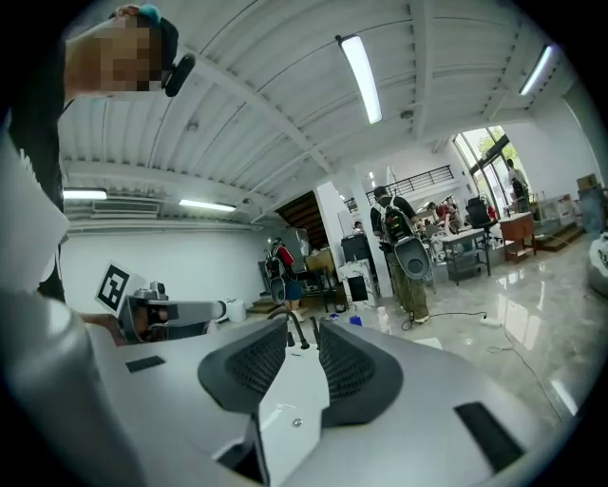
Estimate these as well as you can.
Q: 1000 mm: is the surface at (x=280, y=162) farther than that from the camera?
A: Yep
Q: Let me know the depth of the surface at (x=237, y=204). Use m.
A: Looks like 2.77 m.
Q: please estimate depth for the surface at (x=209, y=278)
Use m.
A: 3.16 m from the camera.
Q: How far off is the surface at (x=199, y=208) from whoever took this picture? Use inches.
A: Close to 112 in.
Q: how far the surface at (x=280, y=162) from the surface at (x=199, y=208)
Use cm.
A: ~220 cm
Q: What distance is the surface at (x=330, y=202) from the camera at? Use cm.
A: I'd estimate 372 cm.
